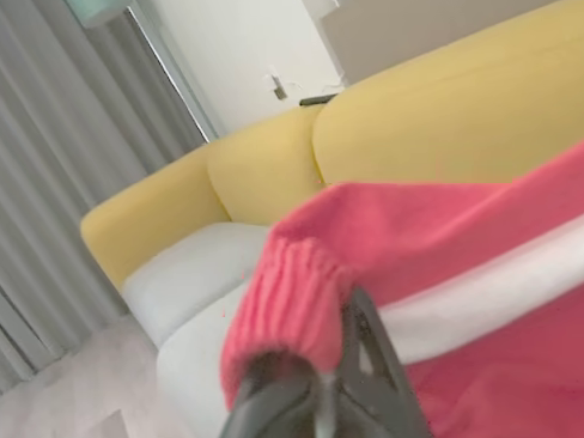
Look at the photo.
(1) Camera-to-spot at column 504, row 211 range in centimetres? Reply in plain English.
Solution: Approximately 12 cm.
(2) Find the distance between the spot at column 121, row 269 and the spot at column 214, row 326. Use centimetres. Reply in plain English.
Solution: I'd say 149 cm.
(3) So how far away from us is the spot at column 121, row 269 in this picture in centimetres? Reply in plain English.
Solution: I'd estimate 274 cm.
